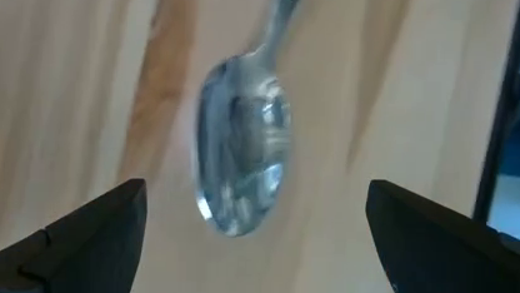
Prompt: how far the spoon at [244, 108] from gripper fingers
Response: The gap is 55 mm.

